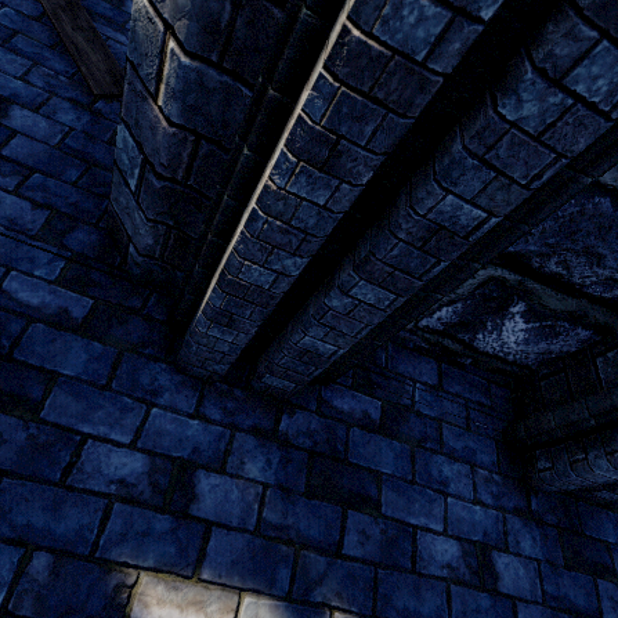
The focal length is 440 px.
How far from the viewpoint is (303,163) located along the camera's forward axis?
3.23 feet

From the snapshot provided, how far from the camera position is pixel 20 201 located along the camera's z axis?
2.06 meters

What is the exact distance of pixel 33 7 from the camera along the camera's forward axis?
271 centimetres

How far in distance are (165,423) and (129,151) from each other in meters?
1.10

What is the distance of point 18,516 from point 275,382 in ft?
3.33

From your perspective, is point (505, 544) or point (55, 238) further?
point (505, 544)

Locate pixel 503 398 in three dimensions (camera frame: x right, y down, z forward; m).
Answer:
(1.22, 0.55, 2.79)

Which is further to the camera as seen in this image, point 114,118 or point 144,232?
point 114,118

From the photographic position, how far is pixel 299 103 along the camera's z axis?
3.20 ft

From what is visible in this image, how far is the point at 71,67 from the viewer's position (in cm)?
260

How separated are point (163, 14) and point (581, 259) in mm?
1872

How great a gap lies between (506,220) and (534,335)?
4.76 feet

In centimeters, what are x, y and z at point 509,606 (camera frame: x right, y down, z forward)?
(93, 137, 214)

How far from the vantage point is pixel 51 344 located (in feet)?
6.01

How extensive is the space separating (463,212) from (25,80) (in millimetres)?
2601

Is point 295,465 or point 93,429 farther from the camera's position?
point 295,465

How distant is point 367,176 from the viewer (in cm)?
100

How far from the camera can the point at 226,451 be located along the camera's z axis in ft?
6.32

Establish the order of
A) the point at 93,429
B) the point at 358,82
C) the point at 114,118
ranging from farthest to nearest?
the point at 114,118, the point at 93,429, the point at 358,82

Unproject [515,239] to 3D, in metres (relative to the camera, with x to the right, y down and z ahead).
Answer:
(0.61, -0.21, 1.30)

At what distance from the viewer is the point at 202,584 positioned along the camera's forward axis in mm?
1673

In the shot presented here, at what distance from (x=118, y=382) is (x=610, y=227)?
2.12 metres

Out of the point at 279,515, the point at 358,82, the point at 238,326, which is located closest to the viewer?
the point at 358,82
